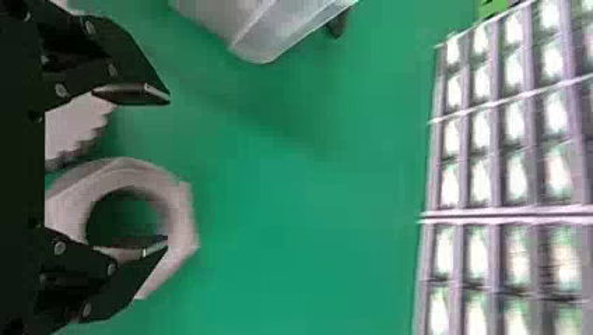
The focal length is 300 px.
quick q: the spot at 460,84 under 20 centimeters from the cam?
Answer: No
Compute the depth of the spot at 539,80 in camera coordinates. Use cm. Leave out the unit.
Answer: 39.3
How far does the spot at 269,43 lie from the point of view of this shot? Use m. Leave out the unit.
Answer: 0.269
